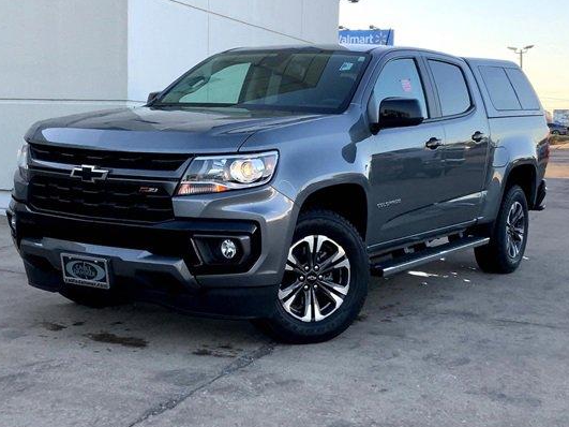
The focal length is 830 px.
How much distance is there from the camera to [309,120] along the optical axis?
493cm

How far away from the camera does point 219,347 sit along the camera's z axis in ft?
16.1

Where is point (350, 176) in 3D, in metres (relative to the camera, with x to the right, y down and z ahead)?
(0.41, -0.23, 5.06)

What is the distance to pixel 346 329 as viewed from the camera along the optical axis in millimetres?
5346

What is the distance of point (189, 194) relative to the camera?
441cm

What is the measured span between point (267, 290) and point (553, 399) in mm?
1584

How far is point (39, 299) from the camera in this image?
594cm

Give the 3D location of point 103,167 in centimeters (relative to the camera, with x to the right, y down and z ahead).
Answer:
(-100, -25, 458)

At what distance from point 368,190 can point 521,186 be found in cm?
330

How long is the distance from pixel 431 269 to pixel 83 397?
14.7 ft

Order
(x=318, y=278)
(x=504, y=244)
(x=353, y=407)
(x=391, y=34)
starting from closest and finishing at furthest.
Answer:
(x=353, y=407)
(x=318, y=278)
(x=504, y=244)
(x=391, y=34)

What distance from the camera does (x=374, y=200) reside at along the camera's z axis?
5.33 metres

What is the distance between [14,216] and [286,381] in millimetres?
2000

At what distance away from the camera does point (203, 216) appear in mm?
4386

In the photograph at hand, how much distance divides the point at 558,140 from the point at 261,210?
5705 cm

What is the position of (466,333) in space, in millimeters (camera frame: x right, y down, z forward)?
(1191, 781, 5431)

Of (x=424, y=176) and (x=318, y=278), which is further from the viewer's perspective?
(x=424, y=176)

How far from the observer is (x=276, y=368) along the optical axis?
14.8 ft

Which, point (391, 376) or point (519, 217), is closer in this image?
point (391, 376)

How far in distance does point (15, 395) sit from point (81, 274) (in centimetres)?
88

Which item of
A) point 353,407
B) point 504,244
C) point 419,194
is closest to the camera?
point 353,407

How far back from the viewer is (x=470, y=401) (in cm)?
409

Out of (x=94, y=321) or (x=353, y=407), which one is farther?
(x=94, y=321)
